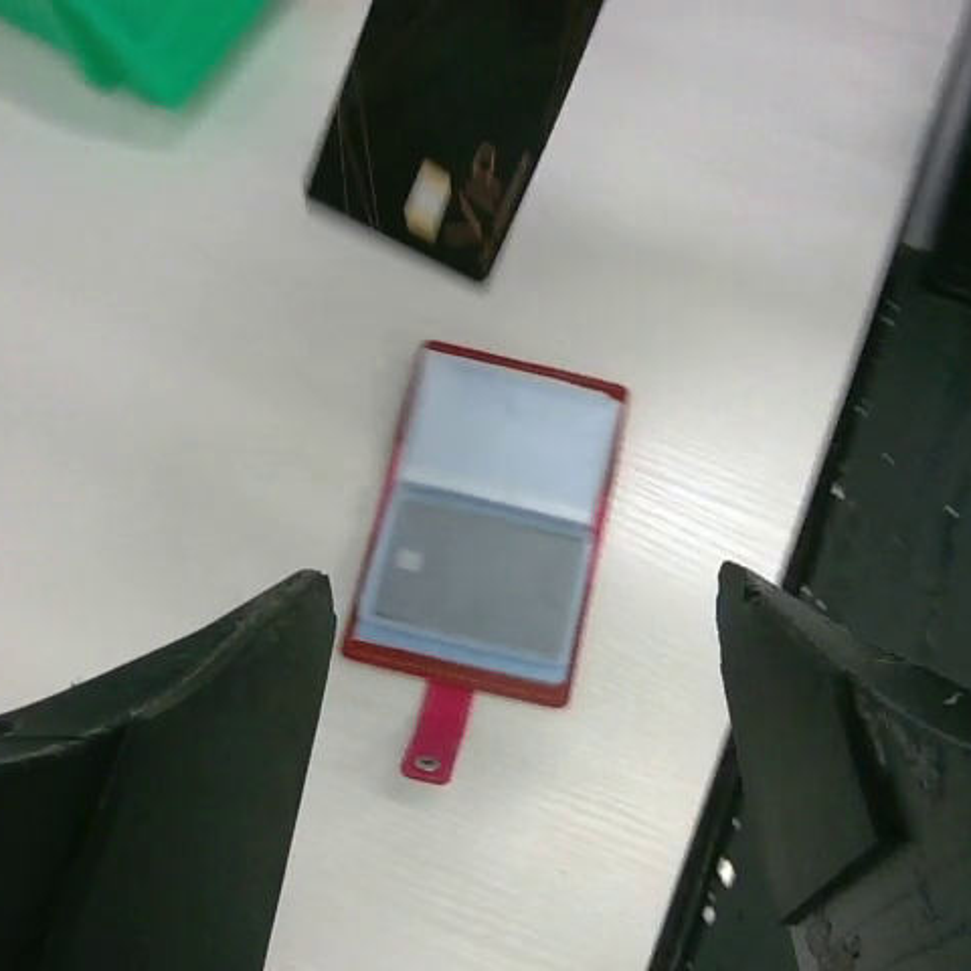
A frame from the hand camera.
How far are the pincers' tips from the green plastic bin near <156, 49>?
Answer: 36.4 centimeters.
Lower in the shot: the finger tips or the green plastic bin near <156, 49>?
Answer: The finger tips.
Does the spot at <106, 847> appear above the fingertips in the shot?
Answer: No.
